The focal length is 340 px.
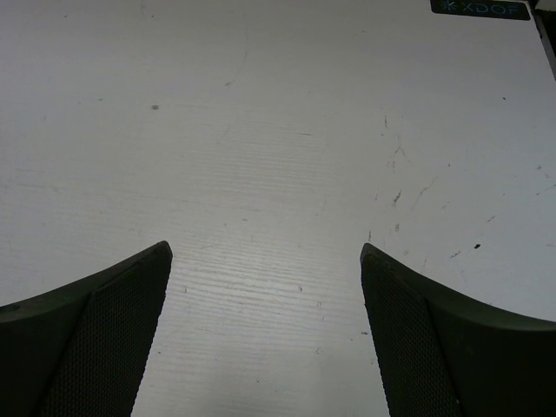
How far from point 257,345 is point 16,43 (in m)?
0.406

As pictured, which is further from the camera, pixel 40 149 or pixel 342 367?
pixel 40 149

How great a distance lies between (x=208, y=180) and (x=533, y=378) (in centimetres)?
25.8

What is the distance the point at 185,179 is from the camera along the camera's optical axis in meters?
0.285

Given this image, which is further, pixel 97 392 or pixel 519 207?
pixel 519 207

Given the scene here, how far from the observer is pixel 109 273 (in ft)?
0.349

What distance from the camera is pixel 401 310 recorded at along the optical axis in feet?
0.320

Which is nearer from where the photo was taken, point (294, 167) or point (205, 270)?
point (205, 270)

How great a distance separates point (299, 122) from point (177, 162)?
0.115 meters

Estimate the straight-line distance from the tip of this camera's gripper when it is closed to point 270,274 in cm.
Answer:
10.3

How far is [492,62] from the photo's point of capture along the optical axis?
0.352m

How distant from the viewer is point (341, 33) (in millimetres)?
371

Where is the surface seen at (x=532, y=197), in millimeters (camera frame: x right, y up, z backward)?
(212, 13, -280)

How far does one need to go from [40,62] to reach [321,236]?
34.1 cm

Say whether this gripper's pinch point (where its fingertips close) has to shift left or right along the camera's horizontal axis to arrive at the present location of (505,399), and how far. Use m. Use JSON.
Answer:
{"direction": "right", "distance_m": 0.045}

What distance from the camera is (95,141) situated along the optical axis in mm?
303

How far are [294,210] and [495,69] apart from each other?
0.883ft

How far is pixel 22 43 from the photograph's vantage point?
0.363 metres

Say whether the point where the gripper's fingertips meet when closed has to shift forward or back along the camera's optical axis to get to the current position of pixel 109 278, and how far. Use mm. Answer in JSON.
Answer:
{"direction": "back", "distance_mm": 47}

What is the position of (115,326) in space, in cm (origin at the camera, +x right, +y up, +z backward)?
(-4.9, -3.4, -10.1)

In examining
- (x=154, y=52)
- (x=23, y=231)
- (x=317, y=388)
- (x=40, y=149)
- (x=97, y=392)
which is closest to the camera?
(x=97, y=392)

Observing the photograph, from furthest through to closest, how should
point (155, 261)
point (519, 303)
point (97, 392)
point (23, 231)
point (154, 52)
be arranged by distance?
point (154, 52) > point (23, 231) > point (519, 303) > point (155, 261) > point (97, 392)

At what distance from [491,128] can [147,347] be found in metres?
0.336

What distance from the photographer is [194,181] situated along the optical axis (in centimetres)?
28.4

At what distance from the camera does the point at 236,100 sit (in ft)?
1.069

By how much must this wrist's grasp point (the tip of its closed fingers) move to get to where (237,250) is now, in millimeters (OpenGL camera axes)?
(-24, -11, -107)

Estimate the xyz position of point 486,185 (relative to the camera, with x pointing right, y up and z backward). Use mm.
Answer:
(176, 24, -284)
